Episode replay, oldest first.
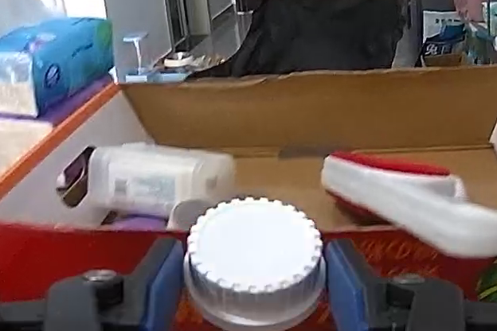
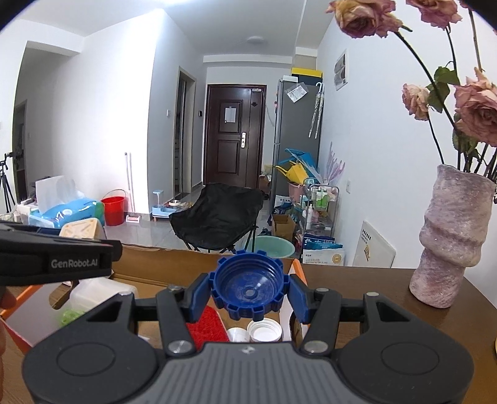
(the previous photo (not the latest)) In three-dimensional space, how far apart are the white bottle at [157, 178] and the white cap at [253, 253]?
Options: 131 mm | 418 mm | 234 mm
234 mm
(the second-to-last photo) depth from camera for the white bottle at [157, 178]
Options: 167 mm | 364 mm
364 mm
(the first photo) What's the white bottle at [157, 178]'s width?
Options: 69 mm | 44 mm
44 mm
